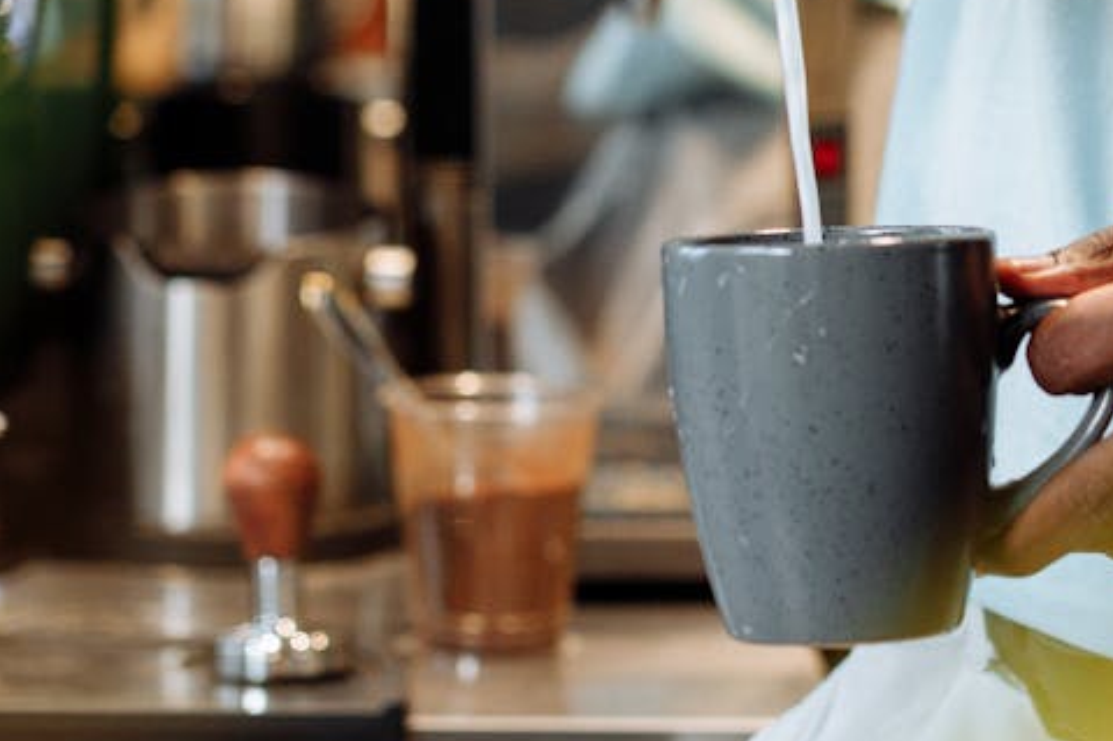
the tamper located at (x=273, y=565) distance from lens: 5.8 feet.
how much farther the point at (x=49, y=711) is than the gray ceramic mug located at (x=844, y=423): 2.3 feet.
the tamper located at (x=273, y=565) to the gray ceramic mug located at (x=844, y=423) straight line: 2.8 feet.
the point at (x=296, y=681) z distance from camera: 5.5 feet.
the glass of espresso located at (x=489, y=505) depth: 5.8 feet.
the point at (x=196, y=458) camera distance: 6.4 feet.
